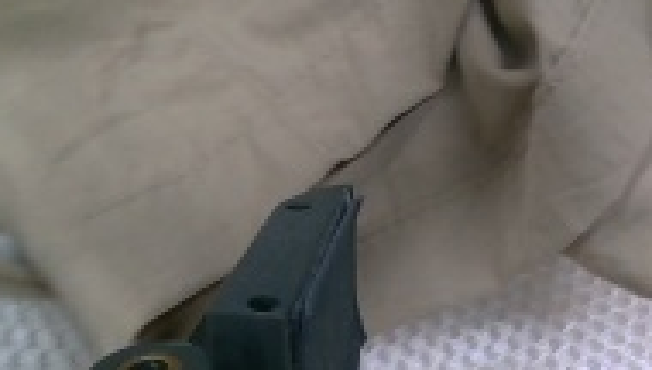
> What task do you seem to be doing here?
Handling or folding a garment or cloth
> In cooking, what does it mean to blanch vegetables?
Boil briefly, then cool in ice water
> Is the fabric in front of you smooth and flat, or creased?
Creased, with folds
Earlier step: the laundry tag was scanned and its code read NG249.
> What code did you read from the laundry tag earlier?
The laundry tag's code was NG249.
> In this picture, how far from the camera is the beige cloth at (307, 56)? (in inches) A rough figure will do.
5 inches
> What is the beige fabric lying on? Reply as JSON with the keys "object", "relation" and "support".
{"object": "beige fabric", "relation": "on", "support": "white textured surface"}
